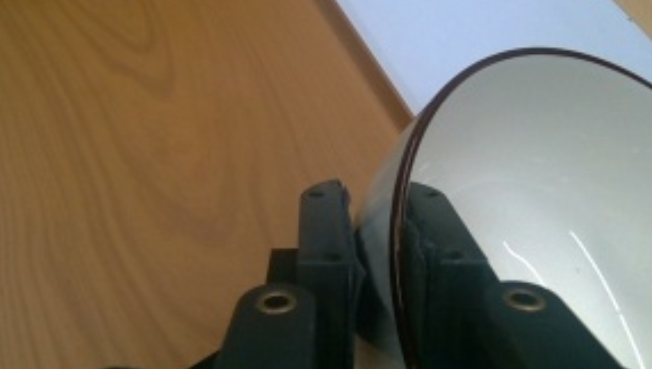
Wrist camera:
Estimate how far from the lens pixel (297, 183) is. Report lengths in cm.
Estimated at 27.3 centimeters.
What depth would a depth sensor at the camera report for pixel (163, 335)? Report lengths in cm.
Depth: 22.5 centimeters.
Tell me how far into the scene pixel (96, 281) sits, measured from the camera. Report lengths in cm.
That's 23.2 centimeters.
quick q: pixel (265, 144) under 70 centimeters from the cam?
yes
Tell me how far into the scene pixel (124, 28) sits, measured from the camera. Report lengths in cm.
Around 30.6 centimeters.
